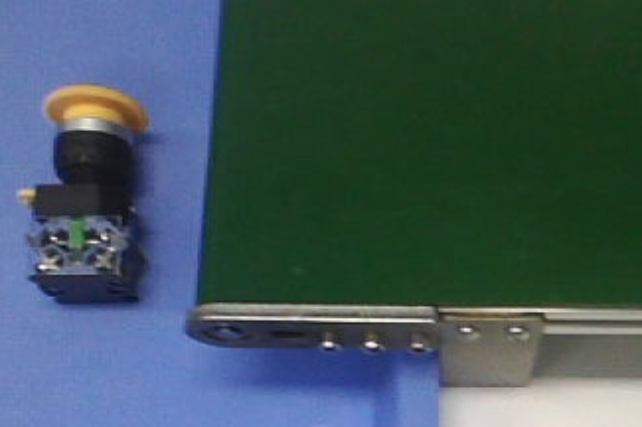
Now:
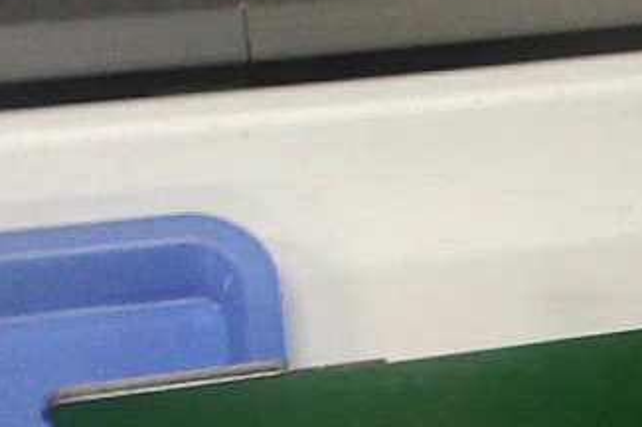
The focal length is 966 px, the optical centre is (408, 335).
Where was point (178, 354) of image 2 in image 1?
out of view
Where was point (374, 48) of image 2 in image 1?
out of view
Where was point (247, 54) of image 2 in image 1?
out of view
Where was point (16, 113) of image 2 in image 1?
out of view
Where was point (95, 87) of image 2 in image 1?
out of view
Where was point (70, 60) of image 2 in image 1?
out of view
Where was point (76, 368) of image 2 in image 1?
out of view
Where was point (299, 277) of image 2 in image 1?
out of view
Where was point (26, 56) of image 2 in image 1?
out of view
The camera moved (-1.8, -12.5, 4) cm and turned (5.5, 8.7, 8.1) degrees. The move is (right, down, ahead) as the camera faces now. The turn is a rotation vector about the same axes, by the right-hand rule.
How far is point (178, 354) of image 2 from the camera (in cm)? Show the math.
Same point in image 1: out of view, so can't triangulate
Depth by eye ≈ 38.7 cm
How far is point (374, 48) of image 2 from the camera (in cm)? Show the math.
Same point in image 1: out of view, so can't triangulate
Depth by eye ≈ 44.9 cm
